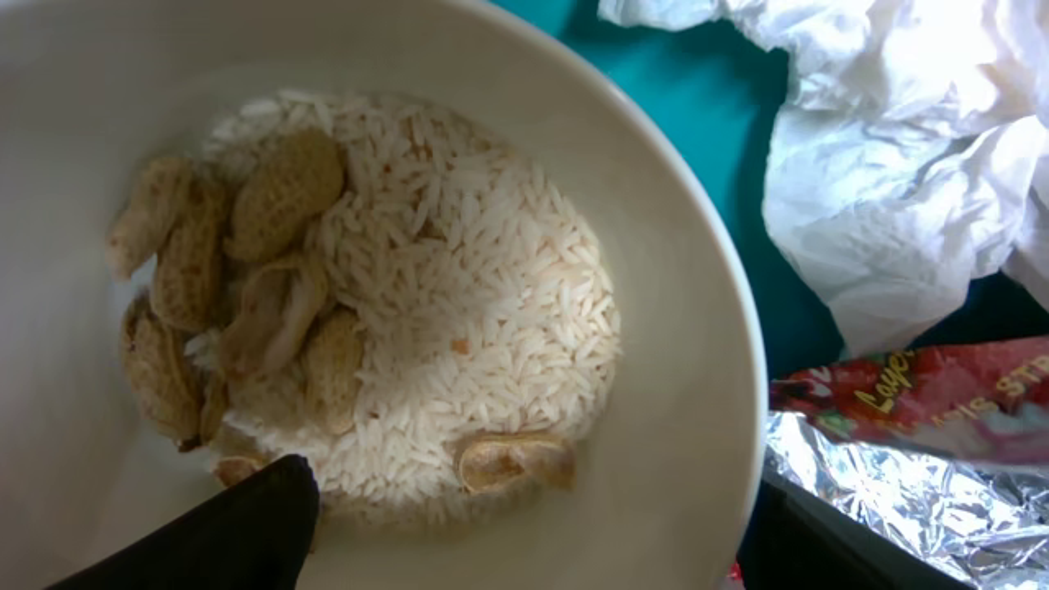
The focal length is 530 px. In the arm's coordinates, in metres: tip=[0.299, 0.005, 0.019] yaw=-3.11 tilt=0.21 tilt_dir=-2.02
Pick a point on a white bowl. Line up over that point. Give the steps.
White bowl: at (122, 68)
Where the gripper would land: (515, 449)
Offset right in the picture ≈ -0.052 m
Offset up in the picture ≈ 0.068 m
Picture right, in the arm's axes = (cos(yaw), sin(yaw)) = (cos(-3.11), sin(-3.11)) = (-1.000, -0.032)
Picture up, in the arm's axes = (-sin(yaw), cos(yaw)) = (0.032, -1.000)
Move = offset right · picture right + offset up · picture up = -0.052 · (-1.000, -0.032) + 0.068 · (0.032, -1.000) = (0.054, -0.066) m
New position = tip + move = (0.299, 0.005) + (0.054, -0.066) = (0.353, -0.061) m
Distance to move = √(0.054² + (-0.066)²) = 0.085 m
Lined up already (within 0.02 m)? 0.085 ≥ 0.02, so no
